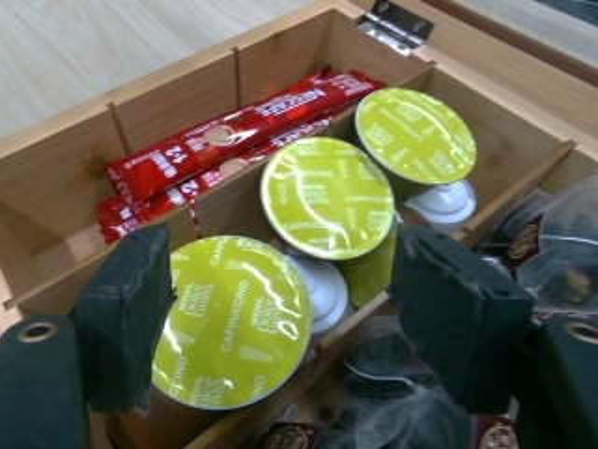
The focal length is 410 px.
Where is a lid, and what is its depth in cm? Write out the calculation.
Position in the image: (234, 341)
Edges: (221, 409), (249, 239)
Apparent size = √((249 - 221)² + (409 - 239)²) = 172 px
Physical size ≈ 5.2 cm
Depth = focal length · physical size / apparent size = 410 · 5.2 / 172 = 12.4 cm
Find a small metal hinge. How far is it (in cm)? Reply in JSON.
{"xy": [391, 23], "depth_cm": 21.7}
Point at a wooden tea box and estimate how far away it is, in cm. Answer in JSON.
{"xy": [19, 191], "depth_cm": 18.5}
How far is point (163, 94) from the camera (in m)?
0.196
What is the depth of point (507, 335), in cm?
6.2
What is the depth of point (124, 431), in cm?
14.5
